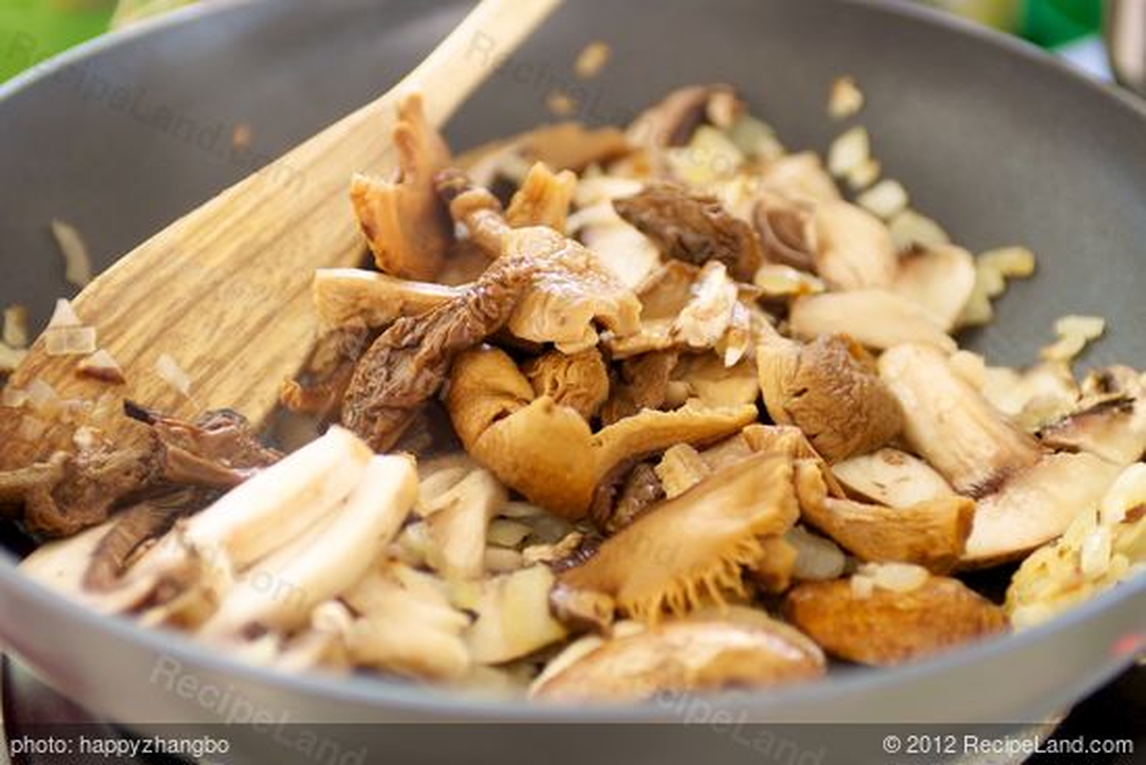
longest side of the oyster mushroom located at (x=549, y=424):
5.4 cm
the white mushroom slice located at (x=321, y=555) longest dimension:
4.2 cm
